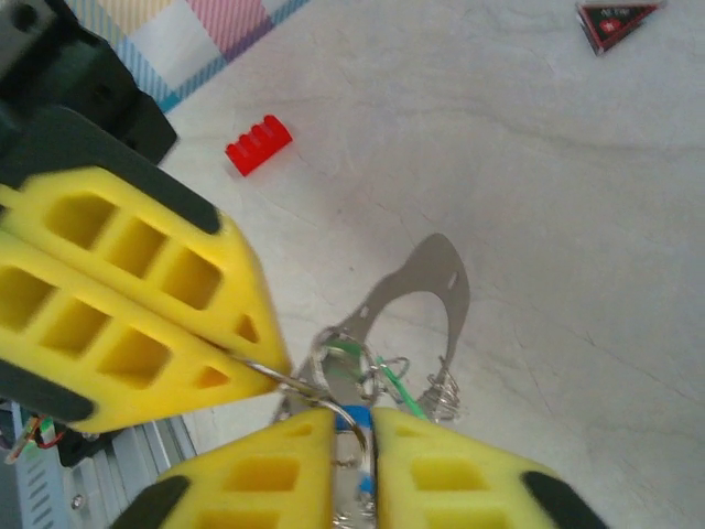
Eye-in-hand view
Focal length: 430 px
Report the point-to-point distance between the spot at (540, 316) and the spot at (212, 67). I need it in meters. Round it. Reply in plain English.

Somewhere around 0.56 meters.

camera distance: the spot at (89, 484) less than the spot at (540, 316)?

Nope

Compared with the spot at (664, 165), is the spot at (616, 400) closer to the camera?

Yep

